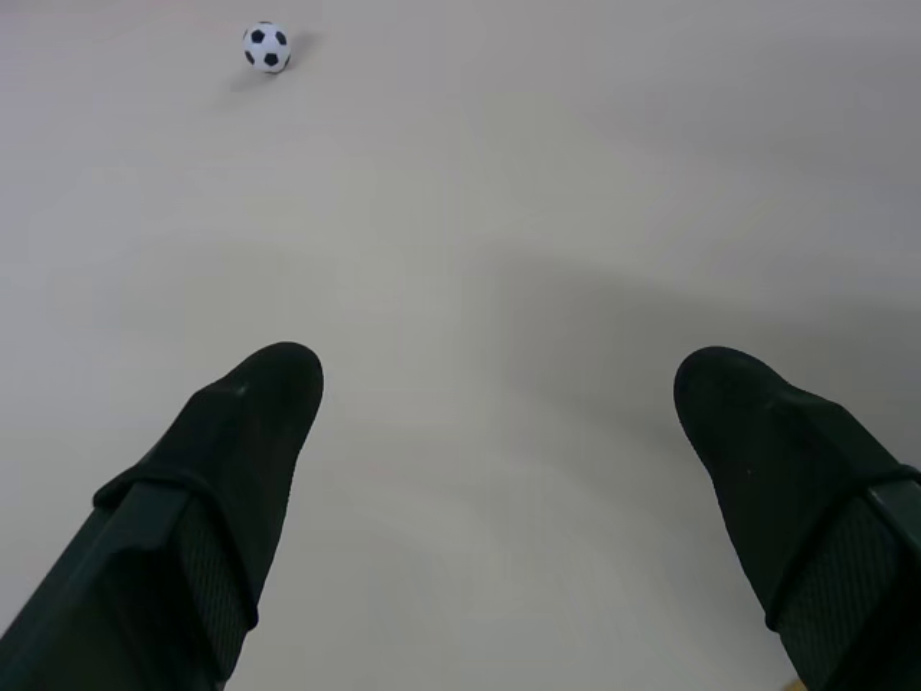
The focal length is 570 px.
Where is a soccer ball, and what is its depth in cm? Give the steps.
Location: (266, 49)
Endpoints: (243, 47), (289, 47)
Span in pixels = 289 − 243 = 46 px
Actual span ≈ 2.4 cm
Distance = focal length × actual span ÷ span in pixels = 570 × 2.4 ÷ 46 = 29.7 cm
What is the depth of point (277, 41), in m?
0.296
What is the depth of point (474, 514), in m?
0.135
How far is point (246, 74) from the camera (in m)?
0.300
